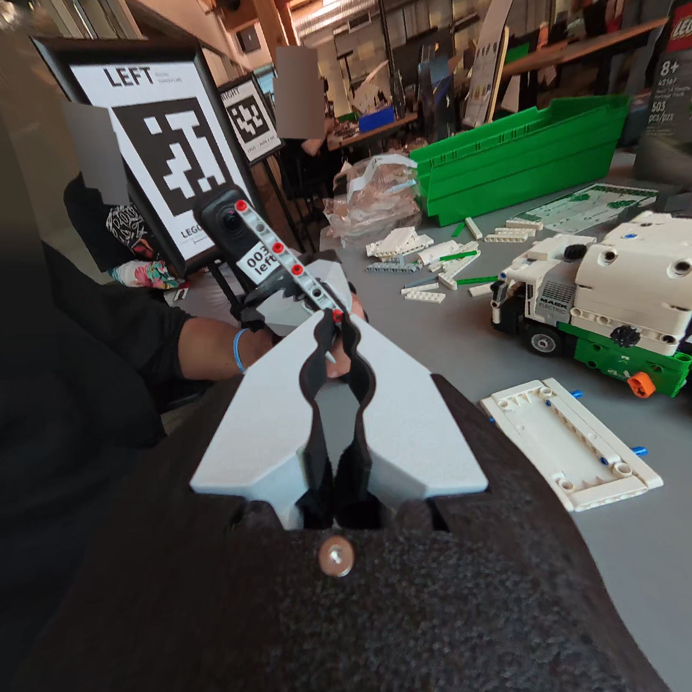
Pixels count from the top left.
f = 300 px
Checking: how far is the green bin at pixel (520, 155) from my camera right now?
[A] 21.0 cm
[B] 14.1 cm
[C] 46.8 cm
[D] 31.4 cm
C
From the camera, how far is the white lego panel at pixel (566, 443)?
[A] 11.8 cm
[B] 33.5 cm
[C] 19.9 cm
C
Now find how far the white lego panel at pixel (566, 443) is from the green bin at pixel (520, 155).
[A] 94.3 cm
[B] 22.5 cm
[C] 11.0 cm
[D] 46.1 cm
D
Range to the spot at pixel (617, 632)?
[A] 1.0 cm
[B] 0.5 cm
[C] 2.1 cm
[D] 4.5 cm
D
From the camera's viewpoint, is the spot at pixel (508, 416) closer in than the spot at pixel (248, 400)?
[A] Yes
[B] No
B
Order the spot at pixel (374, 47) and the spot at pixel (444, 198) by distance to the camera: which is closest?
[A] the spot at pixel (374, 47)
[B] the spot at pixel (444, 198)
B
